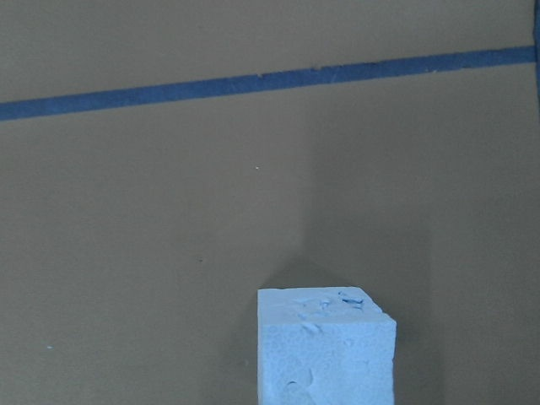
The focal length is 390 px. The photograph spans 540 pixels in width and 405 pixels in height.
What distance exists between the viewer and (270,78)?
0.22m

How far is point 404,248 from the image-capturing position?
0.23 metres

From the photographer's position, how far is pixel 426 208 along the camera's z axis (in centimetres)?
23.1

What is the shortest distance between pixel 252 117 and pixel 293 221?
0.06 metres

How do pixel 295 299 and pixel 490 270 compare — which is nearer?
pixel 295 299

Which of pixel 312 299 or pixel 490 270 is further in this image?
pixel 490 270

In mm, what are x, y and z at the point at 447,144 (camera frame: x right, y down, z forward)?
(104, -35, 230)

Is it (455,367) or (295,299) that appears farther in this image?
(455,367)

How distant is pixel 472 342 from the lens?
237mm

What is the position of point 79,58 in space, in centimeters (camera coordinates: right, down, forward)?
(-10.6, -8.1, 21.7)

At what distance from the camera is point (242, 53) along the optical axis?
0.727 ft

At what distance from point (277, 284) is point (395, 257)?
72mm

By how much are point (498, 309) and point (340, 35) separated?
18.8 centimetres

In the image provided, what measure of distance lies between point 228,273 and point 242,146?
0.07 metres

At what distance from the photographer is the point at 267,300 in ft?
0.67

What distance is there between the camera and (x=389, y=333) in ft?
0.55

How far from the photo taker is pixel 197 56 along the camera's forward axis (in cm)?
22.0

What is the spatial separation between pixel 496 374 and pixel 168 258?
21.1 centimetres

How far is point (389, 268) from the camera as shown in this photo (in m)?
0.23

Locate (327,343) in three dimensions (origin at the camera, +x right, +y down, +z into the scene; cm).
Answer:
(2.4, 5.9, 16.7)

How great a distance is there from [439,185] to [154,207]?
0.544 feet
